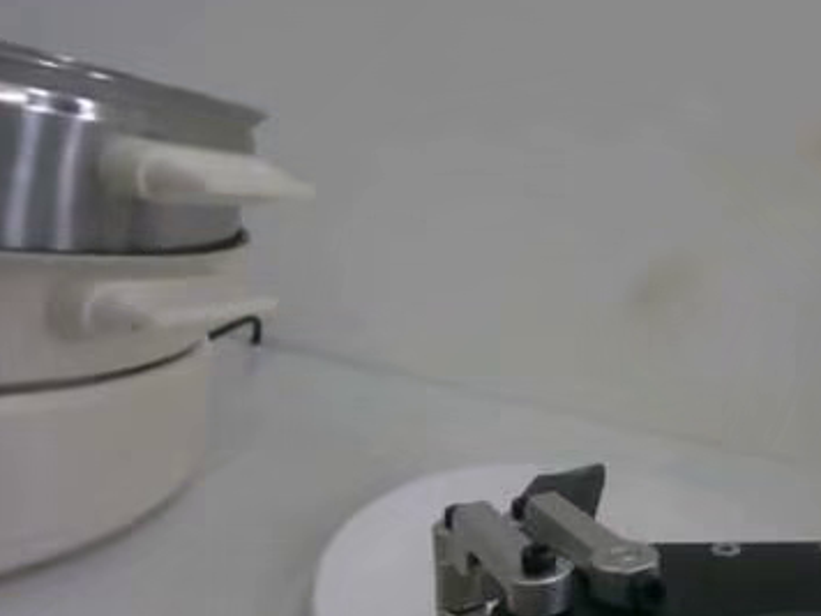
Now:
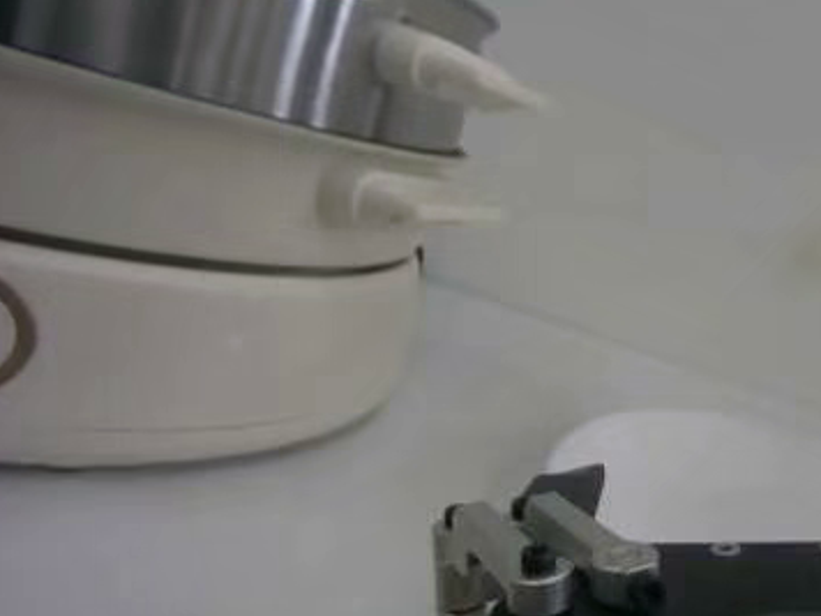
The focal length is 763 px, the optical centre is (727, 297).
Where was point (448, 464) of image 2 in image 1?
[252, 545]
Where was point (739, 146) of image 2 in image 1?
[575, 193]
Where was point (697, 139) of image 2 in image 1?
[534, 190]
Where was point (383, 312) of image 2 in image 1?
[167, 406]
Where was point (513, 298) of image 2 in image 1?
[364, 358]
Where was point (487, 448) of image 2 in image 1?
[299, 522]
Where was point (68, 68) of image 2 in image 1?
out of view
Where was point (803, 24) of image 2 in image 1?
[626, 73]
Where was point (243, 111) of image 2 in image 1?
out of view
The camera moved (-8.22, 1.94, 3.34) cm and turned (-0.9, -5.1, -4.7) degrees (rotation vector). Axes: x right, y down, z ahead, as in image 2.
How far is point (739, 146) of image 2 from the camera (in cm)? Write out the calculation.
In image 1: (575, 193)
Lens distortion: small
With the camera's turn undone = (575, 193) rotated by (0.9, 5.1, 4.7) degrees = (654, 173)
Parallax in x = 654 - 739 = -85 px
Pixels from centre = 654 - 727 = -73 px
Depth = (focal length · move right - pixels from centre · move ahead) / parallax = (763 · (-8.22) - (-73) · 3.34) / (-85) = (-6271.86 - (-243.82)) / (-85) = -6028.04 / (-85) = 70.9 cm
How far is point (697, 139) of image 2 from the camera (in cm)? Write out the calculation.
In image 1: (534, 190)
Lens distortion: small
With the camera's turn undone = (534, 190) rotated by (0.9, 5.1, 4.7) degrees = (614, 167)
Parallax in x = 614 - 697 = -83 px
Pixels from centre = 614 - 727 = -113 px
Depth = (focal length · move right - pixels from centre · move ahead) / parallax = (763 · (-8.22) - (-113) · 3.34) / (-83) = (-6271.86 - (-377.42)) / (-83) = -5894.44 / (-83) = 71.0 cm
